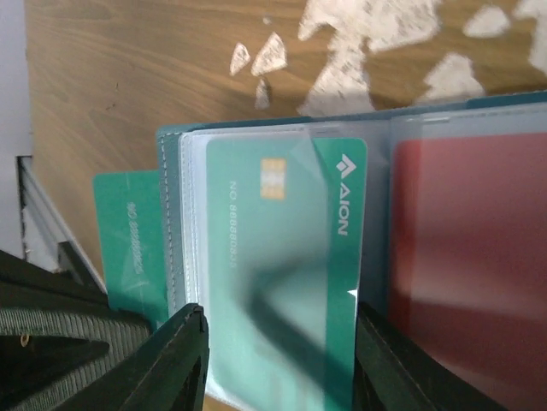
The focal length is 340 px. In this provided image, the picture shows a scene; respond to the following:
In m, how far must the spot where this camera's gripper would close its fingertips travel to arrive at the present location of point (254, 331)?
0.009

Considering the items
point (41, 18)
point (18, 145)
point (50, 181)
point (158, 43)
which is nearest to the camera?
point (158, 43)

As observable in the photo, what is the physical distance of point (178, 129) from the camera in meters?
0.113

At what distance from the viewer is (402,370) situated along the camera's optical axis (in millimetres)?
60

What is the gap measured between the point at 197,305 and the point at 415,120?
7.3 cm

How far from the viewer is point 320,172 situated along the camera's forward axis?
0.080 metres

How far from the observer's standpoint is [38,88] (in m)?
0.359

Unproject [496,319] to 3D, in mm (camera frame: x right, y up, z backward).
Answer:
(46, -23, -69)

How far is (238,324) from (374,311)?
0.043 m

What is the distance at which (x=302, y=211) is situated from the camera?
0.277 ft

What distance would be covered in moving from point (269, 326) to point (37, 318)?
3.22 inches

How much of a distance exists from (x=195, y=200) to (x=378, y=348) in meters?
0.070

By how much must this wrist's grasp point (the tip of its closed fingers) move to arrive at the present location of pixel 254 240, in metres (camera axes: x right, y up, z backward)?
(-0.006, 0.023, 0.000)

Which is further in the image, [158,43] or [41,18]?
[41,18]

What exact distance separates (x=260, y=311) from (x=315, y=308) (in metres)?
0.020

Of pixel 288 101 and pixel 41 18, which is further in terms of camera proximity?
pixel 41 18

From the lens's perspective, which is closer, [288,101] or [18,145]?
[288,101]

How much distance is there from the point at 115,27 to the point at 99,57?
0.110ft

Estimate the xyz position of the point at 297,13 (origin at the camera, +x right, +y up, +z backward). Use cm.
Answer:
(0.7, 6.2, -10.7)

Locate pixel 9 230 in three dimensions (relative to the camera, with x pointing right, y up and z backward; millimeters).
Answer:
(-404, -36, -504)

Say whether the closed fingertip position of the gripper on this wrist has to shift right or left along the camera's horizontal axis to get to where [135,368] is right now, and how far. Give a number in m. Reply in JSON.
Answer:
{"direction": "left", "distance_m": 0.026}

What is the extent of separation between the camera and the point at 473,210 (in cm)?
6.8

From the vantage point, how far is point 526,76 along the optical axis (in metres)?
0.068

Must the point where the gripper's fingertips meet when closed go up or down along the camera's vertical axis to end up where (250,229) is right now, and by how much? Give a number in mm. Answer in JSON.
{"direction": "up", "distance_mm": 27}

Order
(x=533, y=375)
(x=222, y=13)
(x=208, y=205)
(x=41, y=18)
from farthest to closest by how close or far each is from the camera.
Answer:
(x=41, y=18) → (x=222, y=13) → (x=208, y=205) → (x=533, y=375)

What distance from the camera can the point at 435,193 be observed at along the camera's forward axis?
7.2 centimetres

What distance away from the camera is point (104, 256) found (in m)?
0.127
